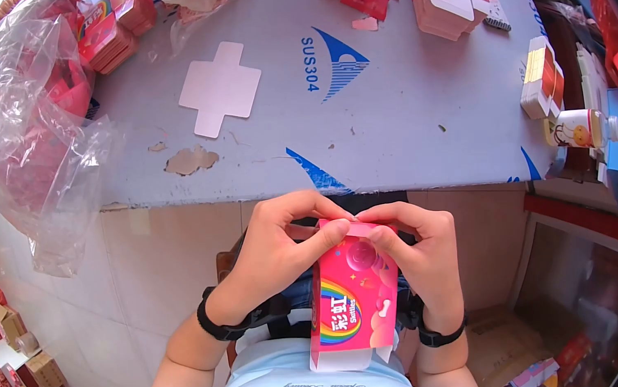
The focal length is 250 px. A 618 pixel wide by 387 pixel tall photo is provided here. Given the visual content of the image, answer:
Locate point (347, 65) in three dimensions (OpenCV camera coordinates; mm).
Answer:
(51, -156, 280)

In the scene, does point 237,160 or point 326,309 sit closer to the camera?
point 326,309

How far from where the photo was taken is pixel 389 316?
20.5 cm

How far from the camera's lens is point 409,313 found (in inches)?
10.49

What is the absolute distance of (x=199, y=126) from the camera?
278 millimetres

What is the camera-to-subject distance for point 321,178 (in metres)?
0.296

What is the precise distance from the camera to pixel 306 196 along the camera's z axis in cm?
20.6

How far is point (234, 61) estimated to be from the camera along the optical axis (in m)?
0.270

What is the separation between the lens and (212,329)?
0.221 m

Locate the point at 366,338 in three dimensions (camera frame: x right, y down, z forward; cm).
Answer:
(5.6, 13.3, 20.2)

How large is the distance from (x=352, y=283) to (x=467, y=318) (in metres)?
1.189

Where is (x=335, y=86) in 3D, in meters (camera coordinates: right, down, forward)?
(0.034, -0.128, 0.284)

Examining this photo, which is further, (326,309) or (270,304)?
(270,304)

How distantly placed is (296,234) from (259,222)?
6.2cm

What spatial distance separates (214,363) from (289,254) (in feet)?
0.752

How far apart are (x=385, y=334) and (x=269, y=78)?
30.1 centimetres

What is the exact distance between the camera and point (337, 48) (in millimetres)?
276

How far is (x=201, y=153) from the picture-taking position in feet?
0.931

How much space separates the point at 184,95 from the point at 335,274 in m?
0.270

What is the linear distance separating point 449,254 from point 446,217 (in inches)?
1.25
